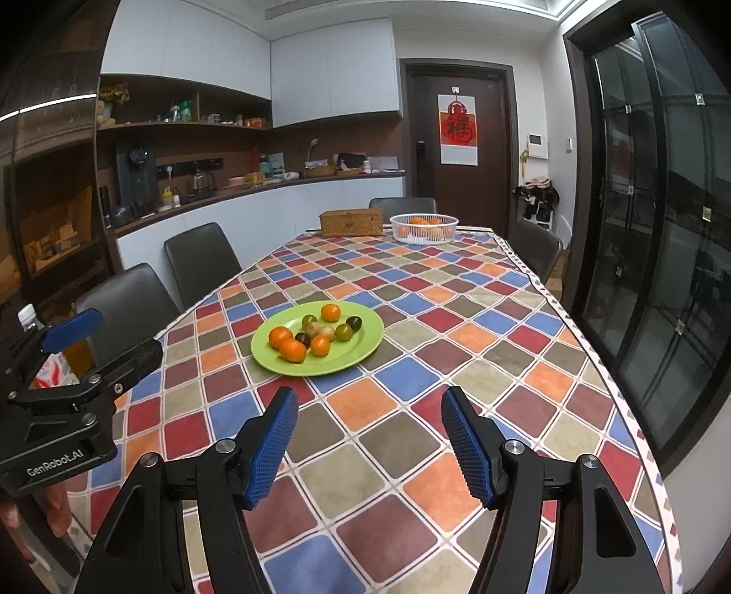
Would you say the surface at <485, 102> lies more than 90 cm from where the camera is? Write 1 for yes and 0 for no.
1
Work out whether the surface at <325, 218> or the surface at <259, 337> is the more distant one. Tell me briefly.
The surface at <325, 218> is further away.
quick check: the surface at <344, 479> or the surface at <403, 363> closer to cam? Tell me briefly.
The surface at <344, 479>, it seems.
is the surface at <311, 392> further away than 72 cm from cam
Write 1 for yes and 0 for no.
0
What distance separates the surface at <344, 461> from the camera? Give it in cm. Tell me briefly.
Its depth is about 26.4 cm.
